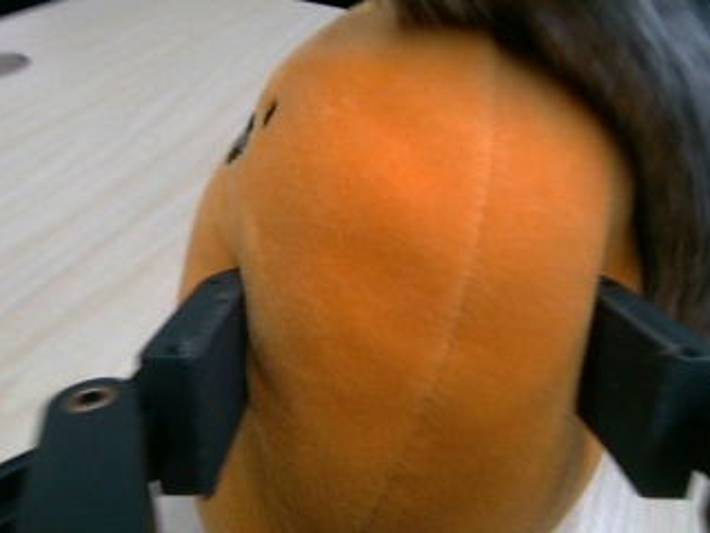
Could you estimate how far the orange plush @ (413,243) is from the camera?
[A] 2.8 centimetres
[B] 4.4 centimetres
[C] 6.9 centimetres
C
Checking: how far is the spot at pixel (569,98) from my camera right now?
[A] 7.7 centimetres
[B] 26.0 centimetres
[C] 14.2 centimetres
A
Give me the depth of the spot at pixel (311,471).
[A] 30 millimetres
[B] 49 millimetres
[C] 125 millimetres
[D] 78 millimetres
D
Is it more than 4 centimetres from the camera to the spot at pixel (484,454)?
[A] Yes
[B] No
A
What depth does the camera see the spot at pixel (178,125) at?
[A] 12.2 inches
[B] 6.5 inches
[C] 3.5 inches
A
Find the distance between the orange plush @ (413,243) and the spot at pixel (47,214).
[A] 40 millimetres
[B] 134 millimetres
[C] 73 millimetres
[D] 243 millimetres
D
